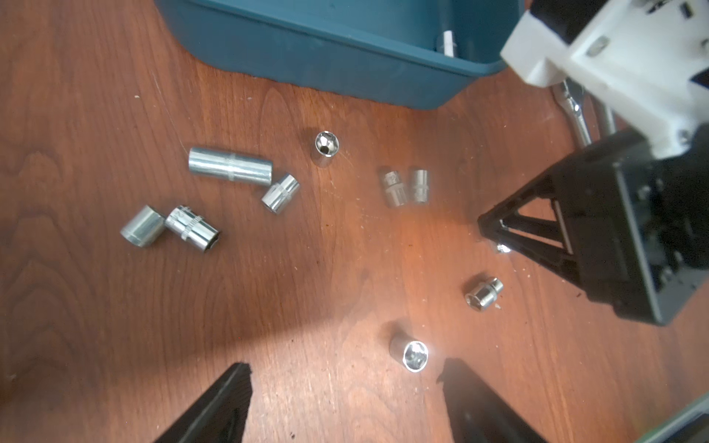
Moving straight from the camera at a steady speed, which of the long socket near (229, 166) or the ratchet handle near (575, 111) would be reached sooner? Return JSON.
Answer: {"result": "the long socket"}
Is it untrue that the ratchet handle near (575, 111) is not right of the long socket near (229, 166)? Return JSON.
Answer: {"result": "yes"}
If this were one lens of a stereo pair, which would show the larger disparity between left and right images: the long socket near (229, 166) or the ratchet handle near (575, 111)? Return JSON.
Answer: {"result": "the long socket"}
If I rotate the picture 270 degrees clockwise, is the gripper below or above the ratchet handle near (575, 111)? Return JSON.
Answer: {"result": "below"}
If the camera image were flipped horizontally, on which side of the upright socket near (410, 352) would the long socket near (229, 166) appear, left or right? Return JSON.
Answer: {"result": "right"}
